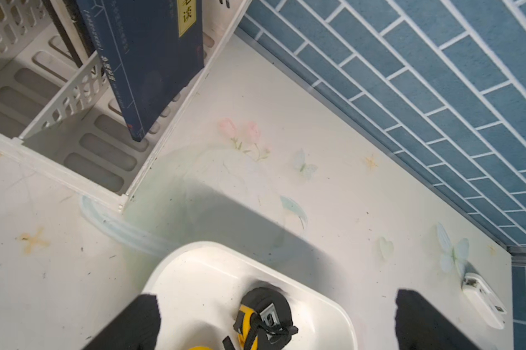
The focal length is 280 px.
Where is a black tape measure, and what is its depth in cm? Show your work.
Pixel: (264, 327)
Edge pixels: (235, 321), (286, 344)
Size in pixels = sqrt((286 - 235)^2 + (344 - 321)^2) = 56 px
Physical size ≈ 6.2 cm
Distance from the camera = focal length * physical size / size in pixels = 280 * 6.2 / 56 = 31.0 cm
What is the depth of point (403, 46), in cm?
37.4
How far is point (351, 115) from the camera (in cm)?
51.7
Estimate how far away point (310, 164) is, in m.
0.435
